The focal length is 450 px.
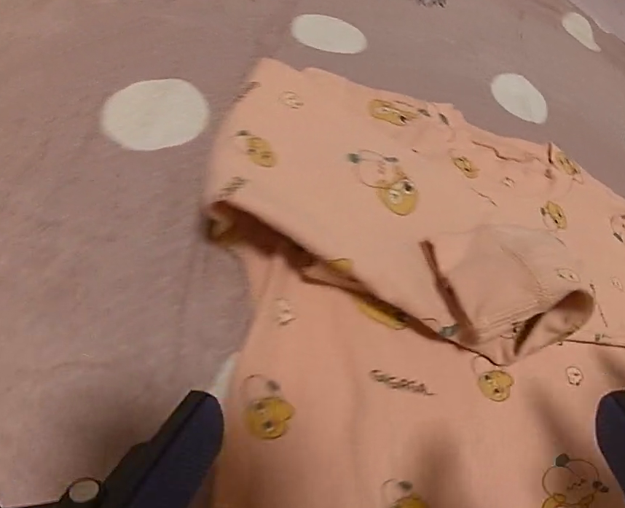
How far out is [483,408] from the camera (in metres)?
0.186

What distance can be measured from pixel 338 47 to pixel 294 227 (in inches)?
8.58

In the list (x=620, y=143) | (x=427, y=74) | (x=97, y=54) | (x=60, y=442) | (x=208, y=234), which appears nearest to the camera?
(x=60, y=442)

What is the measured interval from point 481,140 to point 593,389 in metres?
0.202

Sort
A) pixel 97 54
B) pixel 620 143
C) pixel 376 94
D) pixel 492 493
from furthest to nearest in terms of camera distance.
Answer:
pixel 620 143, pixel 376 94, pixel 97 54, pixel 492 493

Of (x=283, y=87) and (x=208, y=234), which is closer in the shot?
(x=208, y=234)

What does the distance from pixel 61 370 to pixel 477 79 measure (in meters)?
0.400

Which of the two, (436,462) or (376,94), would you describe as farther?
(376,94)

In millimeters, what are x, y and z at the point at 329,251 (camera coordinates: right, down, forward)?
(8, -1, 198)

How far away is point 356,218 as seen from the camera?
22.1 cm

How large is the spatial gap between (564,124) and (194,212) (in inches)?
14.60

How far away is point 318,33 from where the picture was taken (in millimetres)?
347

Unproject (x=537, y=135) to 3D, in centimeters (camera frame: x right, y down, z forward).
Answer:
(20.0, -11.1, 36.0)

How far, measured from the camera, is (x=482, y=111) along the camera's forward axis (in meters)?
0.355

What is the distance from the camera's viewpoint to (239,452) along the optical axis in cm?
14.9

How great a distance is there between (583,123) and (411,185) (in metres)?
0.282

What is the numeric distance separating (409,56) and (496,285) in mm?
256

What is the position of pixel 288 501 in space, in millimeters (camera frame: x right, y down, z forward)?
(-13, 87, 143)

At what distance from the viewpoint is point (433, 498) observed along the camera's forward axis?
155 millimetres

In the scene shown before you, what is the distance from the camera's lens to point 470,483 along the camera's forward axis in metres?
0.162

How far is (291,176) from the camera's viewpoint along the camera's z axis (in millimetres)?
217

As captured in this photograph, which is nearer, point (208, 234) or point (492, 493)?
point (492, 493)

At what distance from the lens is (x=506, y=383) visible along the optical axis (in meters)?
0.197
